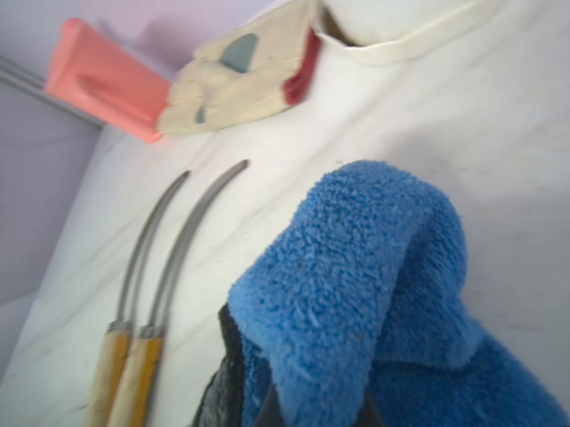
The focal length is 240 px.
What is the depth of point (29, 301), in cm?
50.1
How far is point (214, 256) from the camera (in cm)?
21.2
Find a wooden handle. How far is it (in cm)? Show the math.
Position in the image: (136, 362)
Edges: (121, 380), (149, 389)
Apparent span = √((149 − 121)² + (389 − 380)²) = 29 px
True span ≈ 2.2 cm
Depth = focal length × true span / apparent span = 240 × 2.2 / 29 = 18.2 cm
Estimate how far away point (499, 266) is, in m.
0.106
